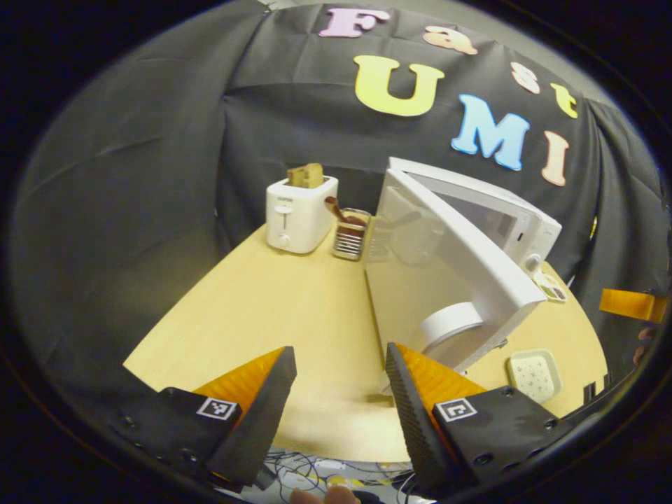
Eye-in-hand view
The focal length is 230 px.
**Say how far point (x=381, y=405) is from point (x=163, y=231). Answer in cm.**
77.4

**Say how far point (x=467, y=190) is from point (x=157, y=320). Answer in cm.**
101.4

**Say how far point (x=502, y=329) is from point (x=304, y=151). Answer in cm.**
87.0

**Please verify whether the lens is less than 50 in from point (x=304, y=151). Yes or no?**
Yes.

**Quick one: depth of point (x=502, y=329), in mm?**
110

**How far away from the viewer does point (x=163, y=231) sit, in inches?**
22.2

